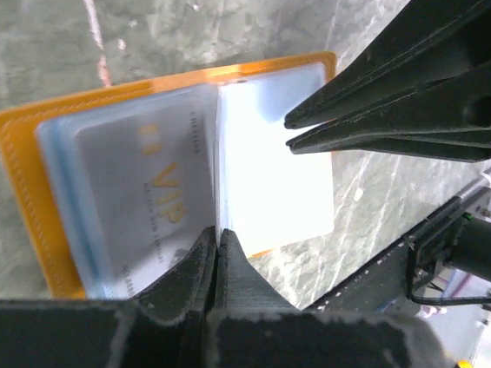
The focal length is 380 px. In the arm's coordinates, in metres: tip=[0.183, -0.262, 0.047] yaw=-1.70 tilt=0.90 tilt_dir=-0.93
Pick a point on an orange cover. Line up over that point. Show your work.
Orange cover: pixel (14, 124)
Spot straight below the gripper: (183, 217)
Error right in the picture ≈ -0.059 m
Error up in the picture ≈ 0.046 m
Picture right, in the arm's axes = (cos(yaw), sin(yaw)) = (cos(-1.70), sin(-1.70)) = (-0.129, -0.992)
Picture up, in the arm's axes = (-sin(yaw), cos(yaw)) = (0.992, -0.129)
Move = error right * picture right + error up * picture up = -0.059 * (-0.129, -0.992) + 0.046 * (0.992, -0.129) = (0.053, 0.053) m
Target = tip + move = (0.183, -0.262) + (0.053, 0.053) = (0.236, -0.209) m
Distance to move = sqrt(0.053^2 + 0.053^2) = 0.075 m
Lined up to begin with (within 0.02 m)? 0.075 >= 0.02, so no
